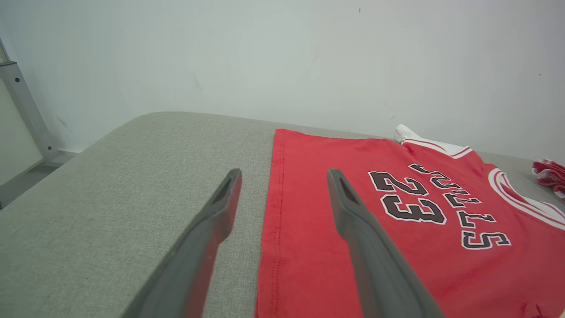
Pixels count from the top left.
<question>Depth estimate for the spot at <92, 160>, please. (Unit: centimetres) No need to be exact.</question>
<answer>I'd say 28 centimetres.</answer>
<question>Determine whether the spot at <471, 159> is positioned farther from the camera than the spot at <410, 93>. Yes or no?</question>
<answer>no</answer>
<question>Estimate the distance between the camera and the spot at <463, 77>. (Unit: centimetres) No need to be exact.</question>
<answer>55 centimetres.</answer>
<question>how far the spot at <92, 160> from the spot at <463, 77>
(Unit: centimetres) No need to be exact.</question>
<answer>82 centimetres or so.</answer>
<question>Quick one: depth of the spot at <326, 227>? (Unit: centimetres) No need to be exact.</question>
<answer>Estimated at 22 centimetres.</answer>
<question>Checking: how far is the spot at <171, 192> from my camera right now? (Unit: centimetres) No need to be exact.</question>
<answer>Somewhere near 24 centimetres.</answer>
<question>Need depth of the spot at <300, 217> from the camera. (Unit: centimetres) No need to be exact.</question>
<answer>23 centimetres from the camera.</answer>
